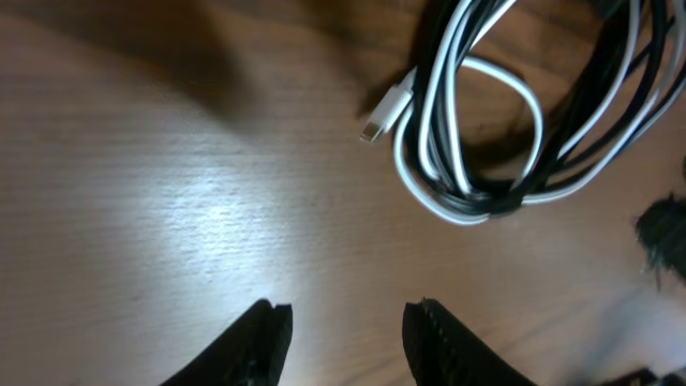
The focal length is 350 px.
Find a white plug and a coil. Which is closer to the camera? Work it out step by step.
White plug: at (383, 113), depth ≈ 13.4 cm
Coil: at (471, 150), depth ≈ 16.8 cm
Compare the depths: 13.4 < 16.8
Closer to the camera: white plug
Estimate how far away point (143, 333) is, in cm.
15.2
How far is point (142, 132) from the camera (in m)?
0.112
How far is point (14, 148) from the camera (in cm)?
10.2
